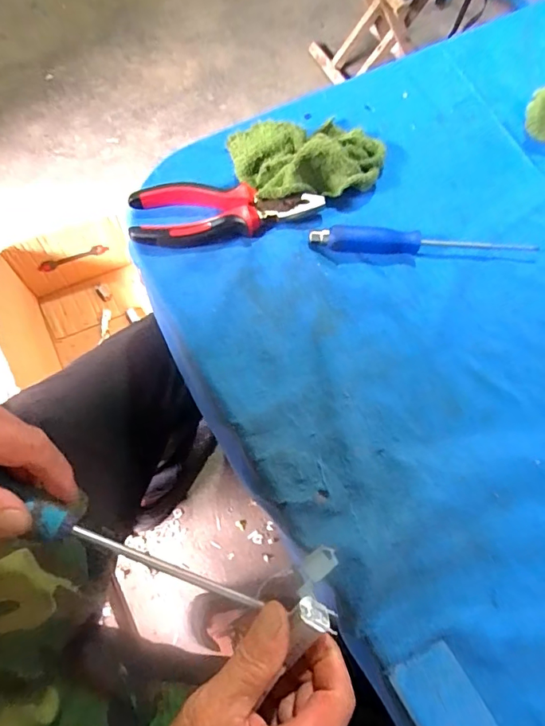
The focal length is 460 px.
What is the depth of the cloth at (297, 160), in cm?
40.8
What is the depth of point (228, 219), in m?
0.38
